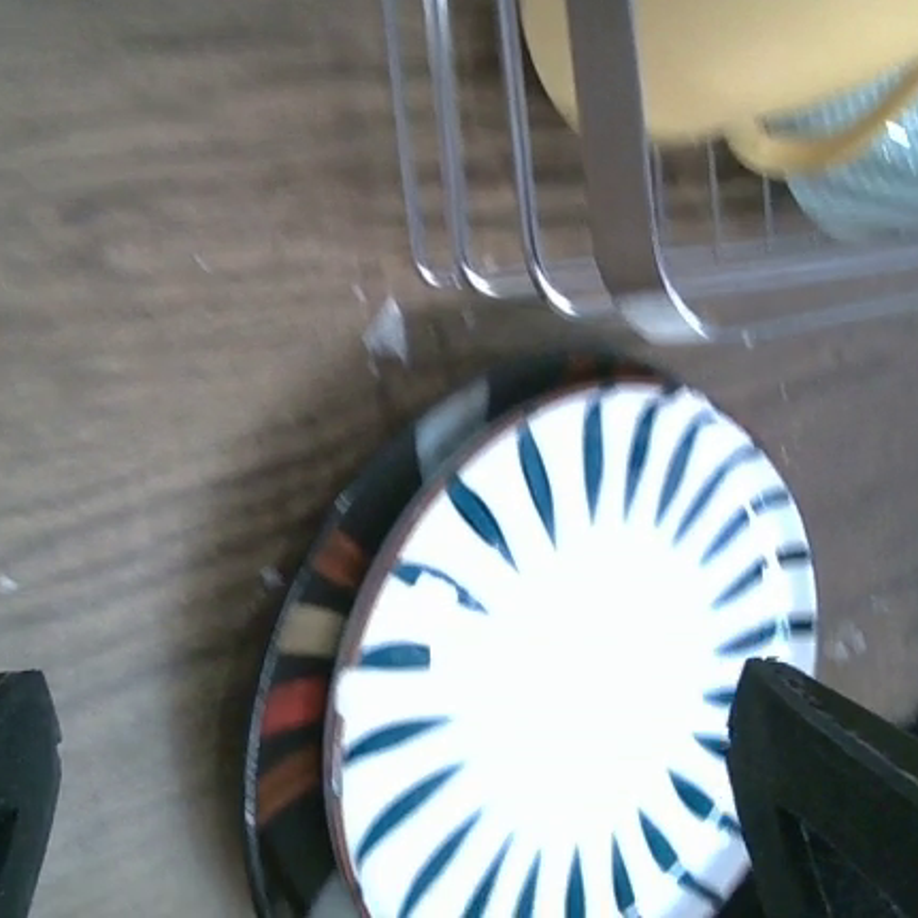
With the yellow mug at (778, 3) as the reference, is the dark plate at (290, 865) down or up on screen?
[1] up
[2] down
2
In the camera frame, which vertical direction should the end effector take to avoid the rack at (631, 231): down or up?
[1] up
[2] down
2
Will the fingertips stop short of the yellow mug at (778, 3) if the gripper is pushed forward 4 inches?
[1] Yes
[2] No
1
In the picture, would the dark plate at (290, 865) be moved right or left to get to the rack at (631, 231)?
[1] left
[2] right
2
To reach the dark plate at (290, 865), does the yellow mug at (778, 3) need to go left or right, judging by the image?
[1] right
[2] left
2
